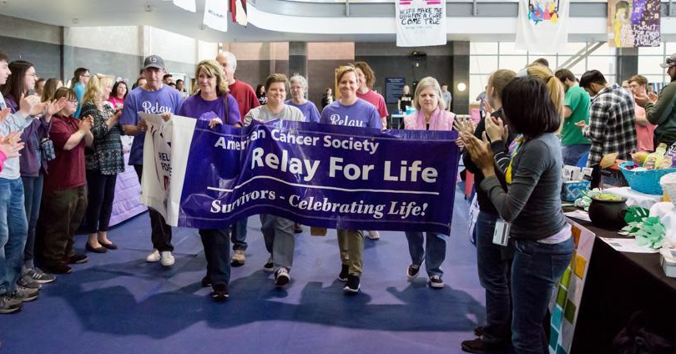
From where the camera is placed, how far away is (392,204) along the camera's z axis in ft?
13.2

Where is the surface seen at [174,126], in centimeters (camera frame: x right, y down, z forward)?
(-111, -34, 395)

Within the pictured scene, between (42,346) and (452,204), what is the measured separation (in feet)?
8.80

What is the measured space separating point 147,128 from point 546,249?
306 centimetres

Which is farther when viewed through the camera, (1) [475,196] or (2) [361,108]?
(2) [361,108]

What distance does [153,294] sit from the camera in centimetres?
433

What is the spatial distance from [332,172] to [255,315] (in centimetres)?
109

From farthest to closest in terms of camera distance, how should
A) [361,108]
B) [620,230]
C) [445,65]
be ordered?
1. [445,65]
2. [361,108]
3. [620,230]

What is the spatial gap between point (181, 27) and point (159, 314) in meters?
10.4

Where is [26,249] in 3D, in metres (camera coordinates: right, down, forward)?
(-2.36, 0.55, 4.36)

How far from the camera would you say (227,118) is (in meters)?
4.46

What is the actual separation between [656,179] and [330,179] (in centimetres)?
197

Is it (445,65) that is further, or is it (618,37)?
(445,65)

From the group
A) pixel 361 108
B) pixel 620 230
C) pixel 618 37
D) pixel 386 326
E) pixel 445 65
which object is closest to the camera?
pixel 620 230

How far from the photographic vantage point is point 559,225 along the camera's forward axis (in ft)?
8.26

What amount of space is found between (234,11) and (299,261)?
16.4ft

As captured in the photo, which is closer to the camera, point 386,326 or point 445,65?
point 386,326

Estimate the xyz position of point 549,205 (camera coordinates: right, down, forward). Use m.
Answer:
(0.86, 0.12, 2.48)

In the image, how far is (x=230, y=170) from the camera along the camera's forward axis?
402cm

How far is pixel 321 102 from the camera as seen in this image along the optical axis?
18.2 meters

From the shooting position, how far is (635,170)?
12.3 ft

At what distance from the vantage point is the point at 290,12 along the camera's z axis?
14.3 metres

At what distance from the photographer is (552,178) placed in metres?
2.46
